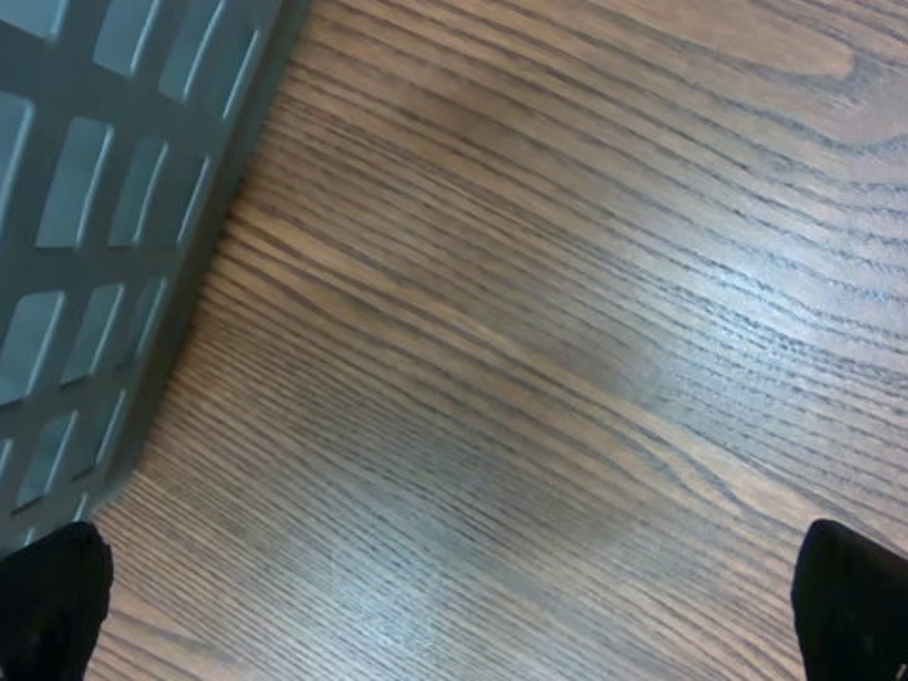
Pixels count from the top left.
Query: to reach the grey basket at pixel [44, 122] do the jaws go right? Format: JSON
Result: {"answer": false}
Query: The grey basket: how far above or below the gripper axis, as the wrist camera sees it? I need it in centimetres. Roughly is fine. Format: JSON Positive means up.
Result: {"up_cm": 6}
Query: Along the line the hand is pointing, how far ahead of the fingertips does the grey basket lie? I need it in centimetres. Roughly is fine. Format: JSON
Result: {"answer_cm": 6}
